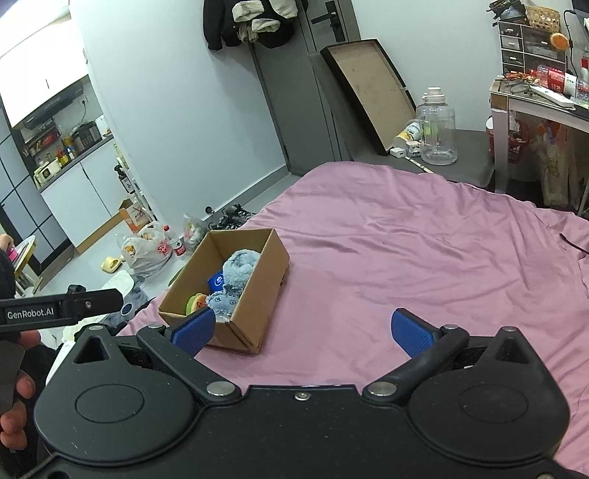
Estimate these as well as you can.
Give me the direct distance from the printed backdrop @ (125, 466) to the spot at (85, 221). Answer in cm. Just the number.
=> No printed backdrop in this image
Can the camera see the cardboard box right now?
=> Yes
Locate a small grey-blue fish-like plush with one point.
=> (221, 302)
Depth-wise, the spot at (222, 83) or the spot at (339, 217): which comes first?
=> spot at (339, 217)
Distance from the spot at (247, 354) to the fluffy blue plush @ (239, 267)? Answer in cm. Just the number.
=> 14.0
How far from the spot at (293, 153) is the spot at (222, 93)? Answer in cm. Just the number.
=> 62.6
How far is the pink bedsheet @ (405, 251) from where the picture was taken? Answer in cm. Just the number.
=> 46.2
